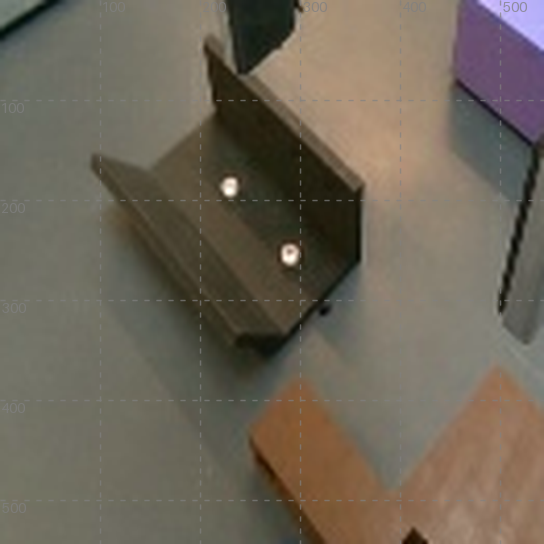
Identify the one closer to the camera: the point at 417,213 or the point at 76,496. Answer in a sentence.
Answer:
In the depth comparison of the point at 417,213 and the point at 76,496, the closer one is the point at 76,496.
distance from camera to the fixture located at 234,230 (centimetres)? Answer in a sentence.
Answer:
From the lens, the fixture located at 234,230 is about 36.5 cm away.
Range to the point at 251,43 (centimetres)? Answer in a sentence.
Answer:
Seen from the camera, the point at 251,43 lies at a depth of 16.8 cm.
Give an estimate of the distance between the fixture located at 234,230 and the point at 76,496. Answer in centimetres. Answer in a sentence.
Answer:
The distance from the fixture located at 234,230 to the point at 76,496 is 13.0 cm.
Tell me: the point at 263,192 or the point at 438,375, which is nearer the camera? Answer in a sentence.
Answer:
Comparing the point at 263,192 and the point at 438,375, the smaller distance from the camera belongs to the point at 438,375.
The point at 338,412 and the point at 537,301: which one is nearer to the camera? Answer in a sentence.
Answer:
Weighing the point at 338,412 against the point at 537,301 for camera distance, the nearer is the point at 537,301.
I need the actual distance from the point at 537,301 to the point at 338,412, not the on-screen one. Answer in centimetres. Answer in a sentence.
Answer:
The real-world distance between the point at 537,301 and the point at 338,412 is approximately 20.2 cm.
